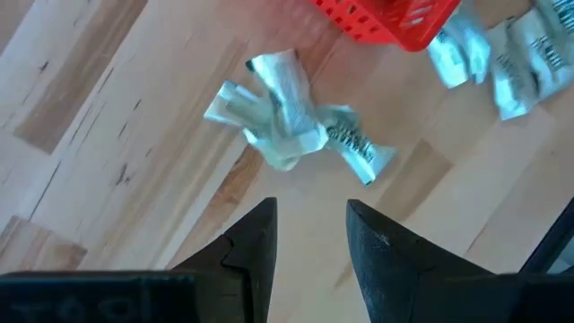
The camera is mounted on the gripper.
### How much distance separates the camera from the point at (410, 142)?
191 mm, roughly.

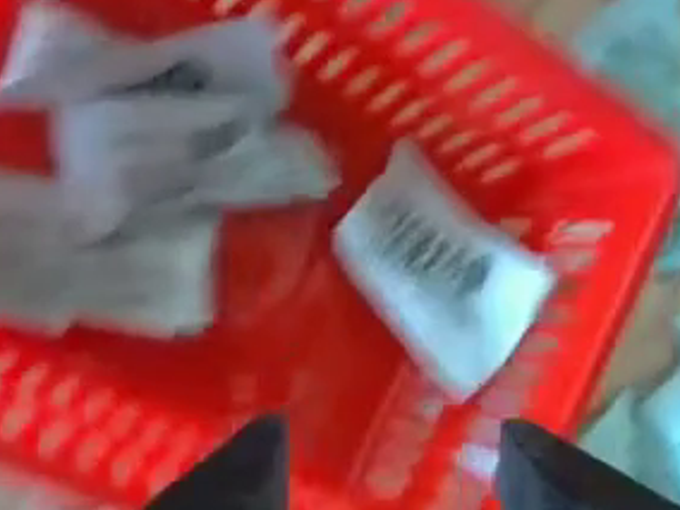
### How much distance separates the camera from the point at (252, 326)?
189 mm, roughly.

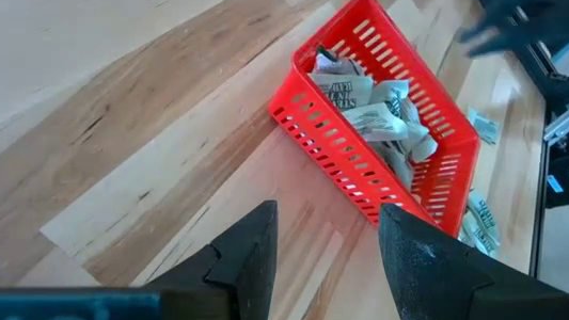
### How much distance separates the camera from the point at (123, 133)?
180 mm, roughly.

